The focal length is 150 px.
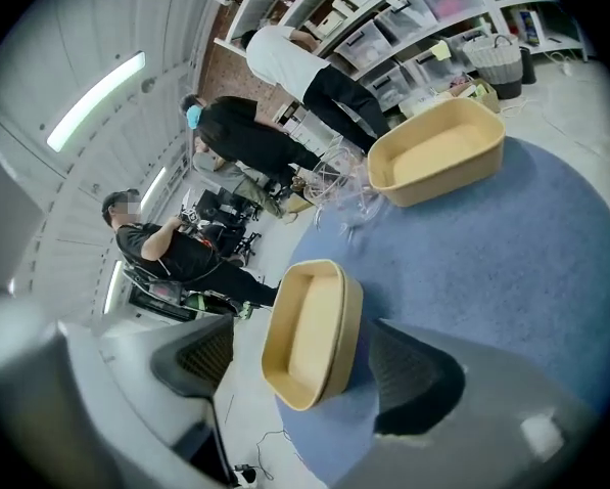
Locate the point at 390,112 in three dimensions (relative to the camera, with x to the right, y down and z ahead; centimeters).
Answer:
(89.4, -136.1, 119.5)

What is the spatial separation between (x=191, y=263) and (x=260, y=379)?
4.207 feet

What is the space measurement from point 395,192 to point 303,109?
2.416m

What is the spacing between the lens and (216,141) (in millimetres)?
861

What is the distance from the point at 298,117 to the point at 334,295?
2316mm

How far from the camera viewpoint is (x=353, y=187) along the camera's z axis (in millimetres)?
192

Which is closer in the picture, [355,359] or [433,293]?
[433,293]

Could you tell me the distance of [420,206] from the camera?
0.541 feet

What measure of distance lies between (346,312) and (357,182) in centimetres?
15.7

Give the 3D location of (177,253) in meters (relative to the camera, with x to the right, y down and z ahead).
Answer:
(-0.743, 0.050, 0.746)

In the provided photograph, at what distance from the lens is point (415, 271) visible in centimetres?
14.5

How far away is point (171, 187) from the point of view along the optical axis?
11.755 ft

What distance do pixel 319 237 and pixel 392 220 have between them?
150 mm

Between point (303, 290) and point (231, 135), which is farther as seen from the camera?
point (231, 135)

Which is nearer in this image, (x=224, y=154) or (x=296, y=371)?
(x=296, y=371)

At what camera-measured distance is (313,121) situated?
71.21 inches

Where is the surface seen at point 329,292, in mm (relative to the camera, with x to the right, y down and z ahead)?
(35, 67, 213)

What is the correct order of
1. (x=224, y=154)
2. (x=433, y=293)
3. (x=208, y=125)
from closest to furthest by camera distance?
1. (x=433, y=293)
2. (x=208, y=125)
3. (x=224, y=154)

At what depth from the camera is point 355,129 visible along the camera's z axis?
107.6cm

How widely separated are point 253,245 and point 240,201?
1270 millimetres

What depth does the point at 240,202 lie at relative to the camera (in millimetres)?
3474

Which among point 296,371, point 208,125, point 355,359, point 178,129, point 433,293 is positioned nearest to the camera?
point 433,293

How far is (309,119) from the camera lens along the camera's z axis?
1.779 m
